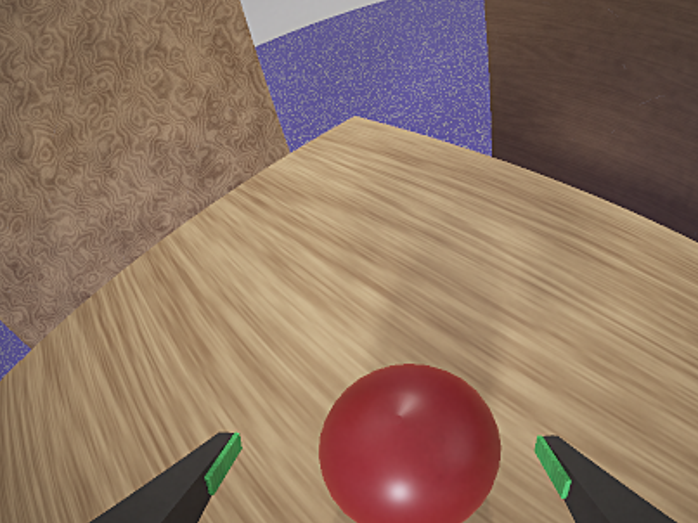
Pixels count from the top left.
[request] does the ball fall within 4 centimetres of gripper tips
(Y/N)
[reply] Y
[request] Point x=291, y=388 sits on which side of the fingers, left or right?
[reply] left
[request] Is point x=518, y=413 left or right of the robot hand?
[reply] right
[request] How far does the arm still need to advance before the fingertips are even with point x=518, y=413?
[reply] 4.6 centimetres
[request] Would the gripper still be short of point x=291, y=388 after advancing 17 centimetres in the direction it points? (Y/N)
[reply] N
